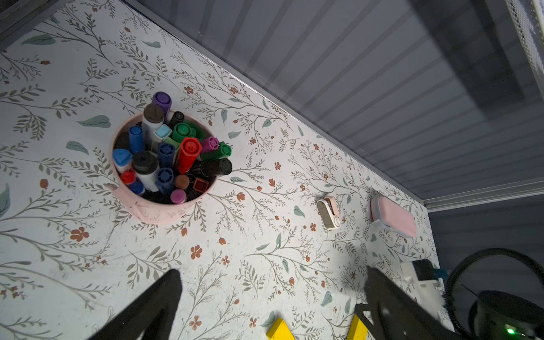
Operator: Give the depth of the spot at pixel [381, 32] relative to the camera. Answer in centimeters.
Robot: That's 34.4 centimeters.
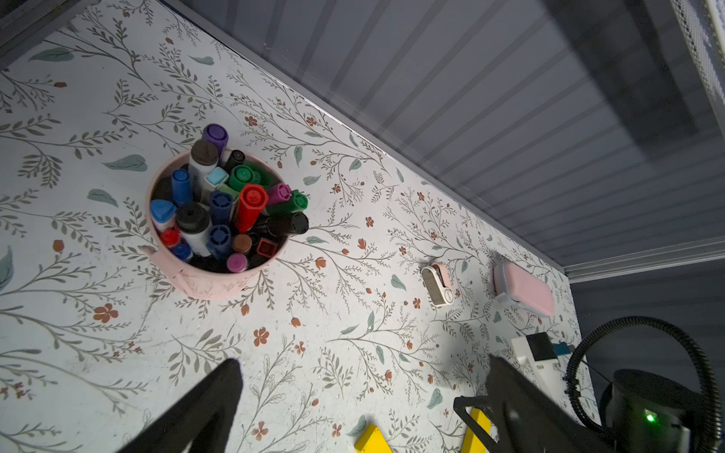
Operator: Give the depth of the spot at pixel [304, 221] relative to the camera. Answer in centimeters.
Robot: That's 17.7 centimeters.
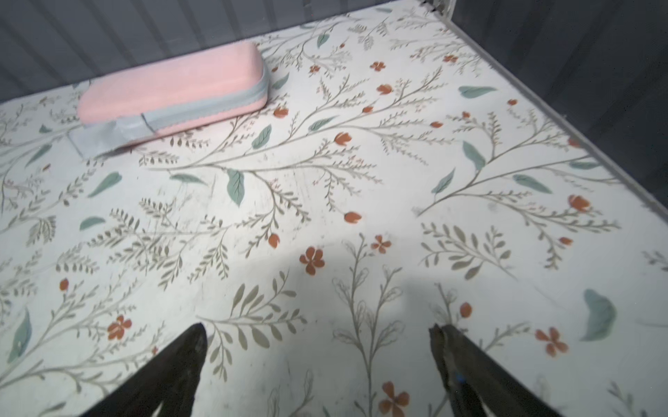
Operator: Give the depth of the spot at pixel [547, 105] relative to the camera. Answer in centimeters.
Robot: That's 23.9 centimeters.
